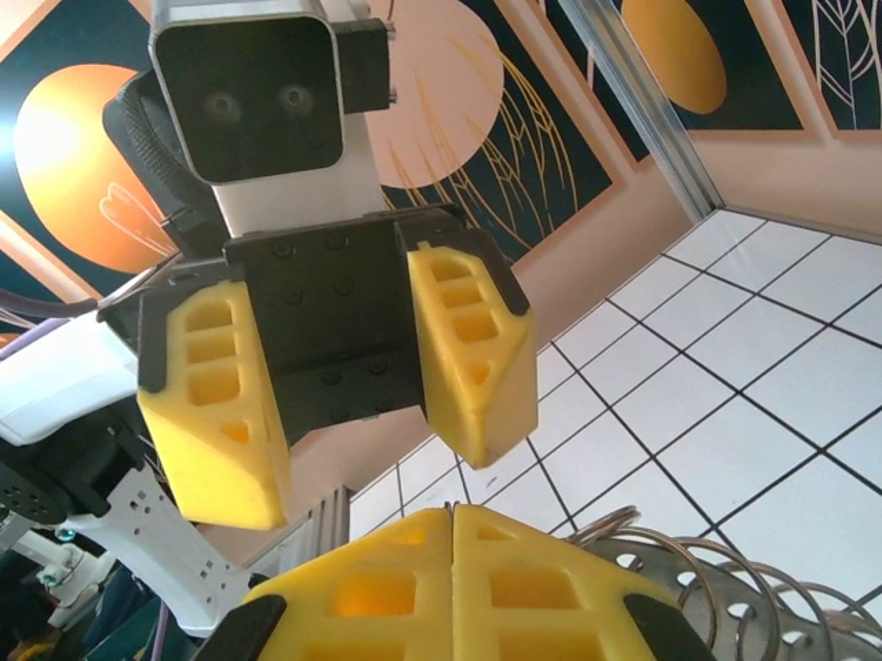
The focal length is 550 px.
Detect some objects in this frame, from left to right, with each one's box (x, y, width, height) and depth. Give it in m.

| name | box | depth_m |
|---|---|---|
| abstract wall art | [0, 0, 174, 300] | 0.706 |
| abstract wall art | [368, 0, 244, 262] | 0.745 |
| abstract wall art | [539, 0, 263, 131] | 0.592 |
| metal frame bar | [560, 0, 164, 224] | 0.695 |

